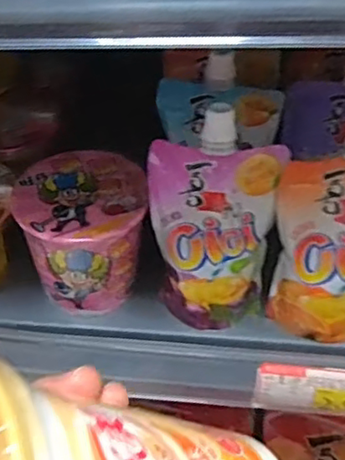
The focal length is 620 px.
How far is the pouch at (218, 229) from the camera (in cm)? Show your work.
Opposite edges: (230, 106), (183, 322)
Actual span ≈ 14.4 cm
Apparent span = √((230 − 183)² + (322 − 106)²) = 221 px
Depth = focal length × actual span / apparent span = 620 × 14.4 / 221 = 40.4 cm
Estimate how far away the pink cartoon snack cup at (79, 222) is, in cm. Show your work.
Opposite edges: (79, 150), (79, 312)
Actual span ≈ 12.1 cm
Apparent span = 312 − 150 = 162 px
Depth = focal length × actual span / apparent span = 620 × 12.1 / 162 = 46.3 cm
